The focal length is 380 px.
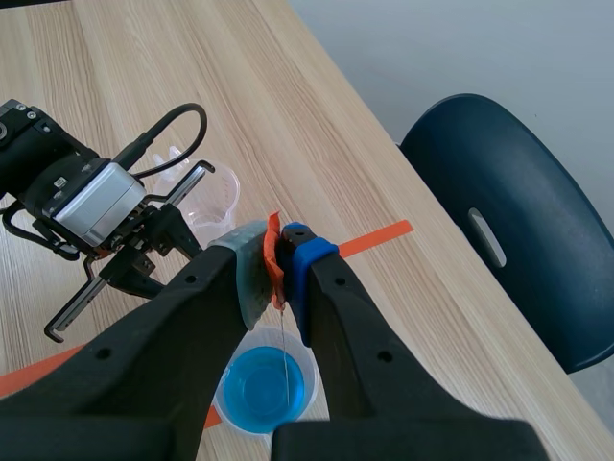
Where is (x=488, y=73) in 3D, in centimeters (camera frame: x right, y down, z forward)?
(43.0, -37.9, 91.0)

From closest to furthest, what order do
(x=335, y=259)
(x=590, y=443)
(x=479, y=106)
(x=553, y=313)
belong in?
1. (x=335, y=259)
2. (x=590, y=443)
3. (x=553, y=313)
4. (x=479, y=106)

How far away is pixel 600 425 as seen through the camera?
16.71 inches

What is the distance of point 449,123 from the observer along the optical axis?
608 mm

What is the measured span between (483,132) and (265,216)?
0.357 meters

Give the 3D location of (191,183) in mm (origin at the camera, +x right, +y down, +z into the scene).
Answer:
(-97, -35, 298)

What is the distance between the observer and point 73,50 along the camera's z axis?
2.082 ft

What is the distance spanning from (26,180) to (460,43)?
0.959 metres

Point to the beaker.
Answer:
[264,389]

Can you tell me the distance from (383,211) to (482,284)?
6.47 inches

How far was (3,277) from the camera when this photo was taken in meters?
0.436

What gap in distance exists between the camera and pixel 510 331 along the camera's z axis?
1.538ft

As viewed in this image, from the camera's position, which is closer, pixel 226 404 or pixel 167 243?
pixel 167 243

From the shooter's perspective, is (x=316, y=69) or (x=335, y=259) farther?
(x=316, y=69)

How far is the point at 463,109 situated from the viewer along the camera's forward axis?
59.4 cm

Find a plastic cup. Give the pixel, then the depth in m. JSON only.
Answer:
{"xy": [285, 340], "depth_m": 0.432}

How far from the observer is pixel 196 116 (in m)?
0.589

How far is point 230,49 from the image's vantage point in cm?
67.7

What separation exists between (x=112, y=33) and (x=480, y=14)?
78.0 cm
